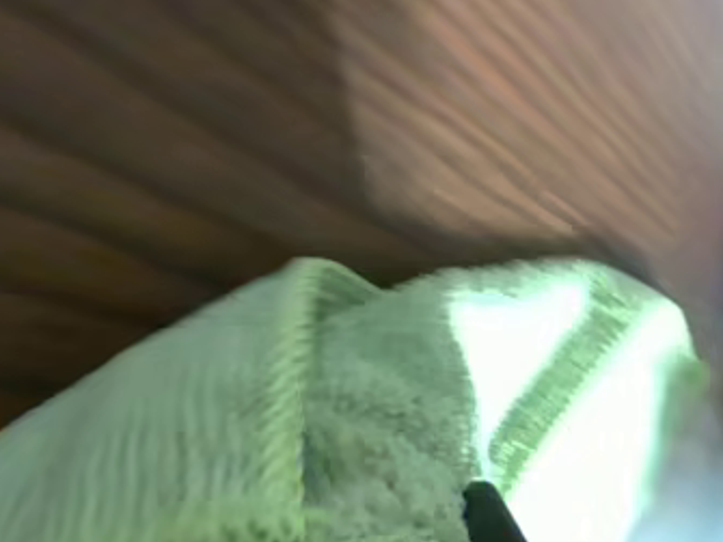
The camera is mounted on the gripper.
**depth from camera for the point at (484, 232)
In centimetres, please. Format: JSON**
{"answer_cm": 17.0}

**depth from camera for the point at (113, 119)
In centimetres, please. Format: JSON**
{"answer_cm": 10.0}

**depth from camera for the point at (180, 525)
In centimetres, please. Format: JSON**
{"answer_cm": 8.5}

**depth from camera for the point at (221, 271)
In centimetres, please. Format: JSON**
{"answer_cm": 12.0}

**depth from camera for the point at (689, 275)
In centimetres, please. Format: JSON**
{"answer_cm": 28.6}

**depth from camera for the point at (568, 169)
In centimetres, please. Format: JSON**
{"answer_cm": 18.7}

